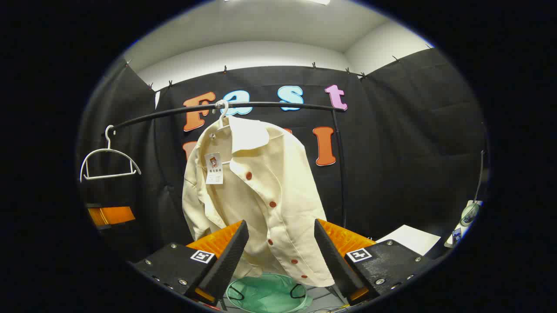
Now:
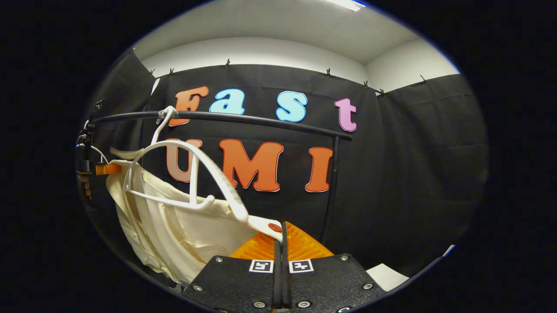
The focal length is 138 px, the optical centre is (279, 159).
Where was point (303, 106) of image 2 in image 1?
[300, 96]
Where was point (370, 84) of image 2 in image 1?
[351, 70]
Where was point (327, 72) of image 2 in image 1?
[313, 65]
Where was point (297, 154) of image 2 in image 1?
[303, 136]
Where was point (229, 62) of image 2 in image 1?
[226, 68]
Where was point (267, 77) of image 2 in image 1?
[264, 76]
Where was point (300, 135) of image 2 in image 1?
[302, 120]
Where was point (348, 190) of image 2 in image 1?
[353, 159]
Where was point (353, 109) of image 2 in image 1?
[341, 93]
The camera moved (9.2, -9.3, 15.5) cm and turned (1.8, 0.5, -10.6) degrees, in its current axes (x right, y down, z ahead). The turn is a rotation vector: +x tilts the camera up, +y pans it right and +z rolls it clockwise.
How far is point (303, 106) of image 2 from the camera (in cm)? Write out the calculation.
Same point in image 1: (300, 96)
Lens distortion: too large to triangulate
Depth ≈ 80.1 cm
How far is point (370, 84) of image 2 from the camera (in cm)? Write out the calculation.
Same point in image 1: (351, 70)
Lens distortion: too large to triangulate
Depth ≈ 87.8 cm
